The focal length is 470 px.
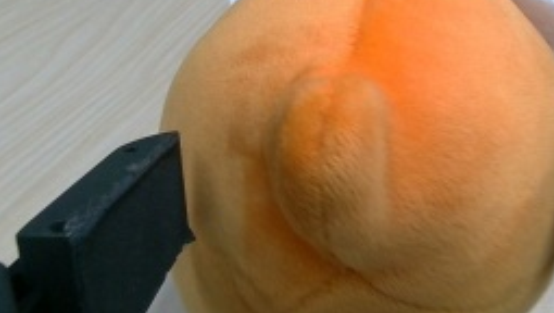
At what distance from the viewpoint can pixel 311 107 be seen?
0.074m

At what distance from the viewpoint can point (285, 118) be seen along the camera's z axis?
77 mm

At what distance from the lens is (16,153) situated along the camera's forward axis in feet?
0.818

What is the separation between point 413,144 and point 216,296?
51 mm

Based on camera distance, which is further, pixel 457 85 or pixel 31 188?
pixel 31 188

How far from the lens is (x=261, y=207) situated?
8.6 cm

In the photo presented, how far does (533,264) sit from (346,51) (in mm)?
52

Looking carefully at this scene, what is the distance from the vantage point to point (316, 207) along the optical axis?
74 mm

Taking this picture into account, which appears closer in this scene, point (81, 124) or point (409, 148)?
point (409, 148)

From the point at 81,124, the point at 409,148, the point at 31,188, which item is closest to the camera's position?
the point at 409,148

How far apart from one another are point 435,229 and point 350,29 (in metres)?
0.037

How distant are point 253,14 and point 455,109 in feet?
0.144

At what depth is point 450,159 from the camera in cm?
7.3

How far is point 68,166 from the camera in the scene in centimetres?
24.2

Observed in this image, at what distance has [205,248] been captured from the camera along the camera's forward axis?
97mm

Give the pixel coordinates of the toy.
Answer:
(366, 157)

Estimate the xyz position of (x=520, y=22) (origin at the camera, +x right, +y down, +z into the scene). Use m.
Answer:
(0.047, -0.026, 0.085)

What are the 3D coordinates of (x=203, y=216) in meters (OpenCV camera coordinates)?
(-0.014, 0.011, 0.095)
